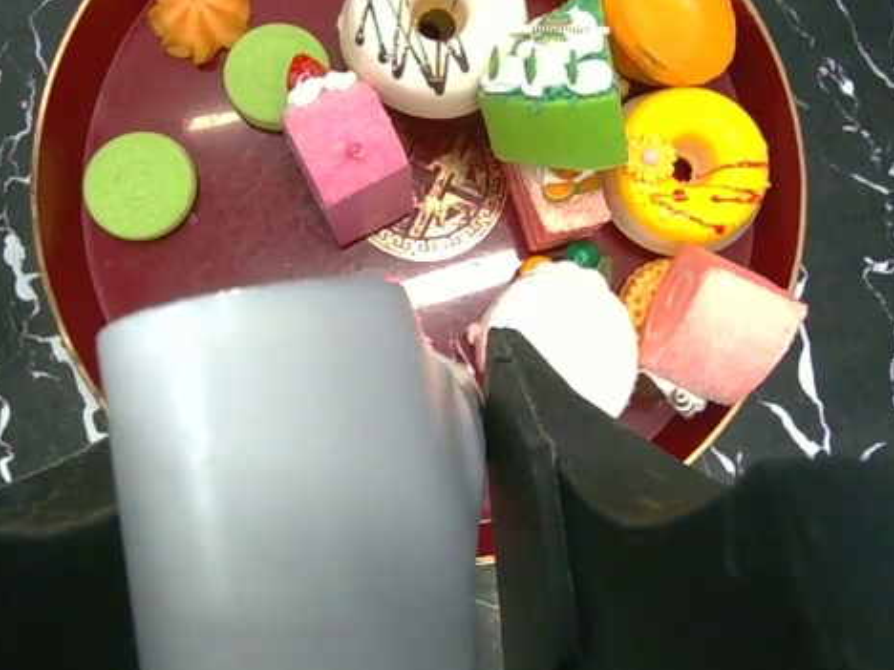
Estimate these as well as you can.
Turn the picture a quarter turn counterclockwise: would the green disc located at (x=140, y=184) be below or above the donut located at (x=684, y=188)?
below

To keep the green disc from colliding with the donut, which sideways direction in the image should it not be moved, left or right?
right

